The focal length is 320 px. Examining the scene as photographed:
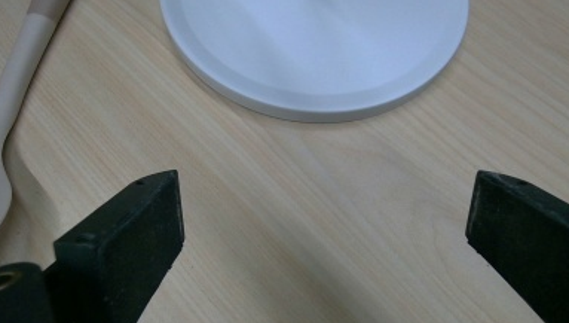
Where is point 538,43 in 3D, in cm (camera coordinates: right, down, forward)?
(17.7, -8.2, 21.7)

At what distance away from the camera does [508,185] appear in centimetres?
8.0

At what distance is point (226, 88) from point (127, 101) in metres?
0.061

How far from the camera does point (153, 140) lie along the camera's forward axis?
18.7cm

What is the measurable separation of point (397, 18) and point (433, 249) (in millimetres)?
145

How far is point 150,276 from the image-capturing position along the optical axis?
3.05 inches

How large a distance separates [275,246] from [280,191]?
30 millimetres

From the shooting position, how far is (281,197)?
177mm

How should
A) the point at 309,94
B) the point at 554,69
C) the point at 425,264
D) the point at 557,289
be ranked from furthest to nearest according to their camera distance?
the point at 554,69
the point at 309,94
the point at 425,264
the point at 557,289

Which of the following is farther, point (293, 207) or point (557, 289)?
point (293, 207)

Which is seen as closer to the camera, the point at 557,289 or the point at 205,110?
the point at 557,289

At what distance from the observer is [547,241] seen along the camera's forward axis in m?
0.067

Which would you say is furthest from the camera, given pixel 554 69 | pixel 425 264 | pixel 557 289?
pixel 554 69

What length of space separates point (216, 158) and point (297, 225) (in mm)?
59

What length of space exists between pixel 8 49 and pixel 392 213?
0.831 feet

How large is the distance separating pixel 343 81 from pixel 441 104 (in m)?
0.065

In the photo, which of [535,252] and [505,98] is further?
[505,98]

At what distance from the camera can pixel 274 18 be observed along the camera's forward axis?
0.678 feet

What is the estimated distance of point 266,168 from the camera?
0.182 meters

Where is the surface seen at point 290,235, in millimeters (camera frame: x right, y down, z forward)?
(3, 39, 170)

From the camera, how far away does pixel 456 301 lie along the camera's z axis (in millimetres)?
161

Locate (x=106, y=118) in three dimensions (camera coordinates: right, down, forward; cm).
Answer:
(-10.4, -2.5, 19.1)

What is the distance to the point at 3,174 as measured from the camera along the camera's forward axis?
17.6 centimetres
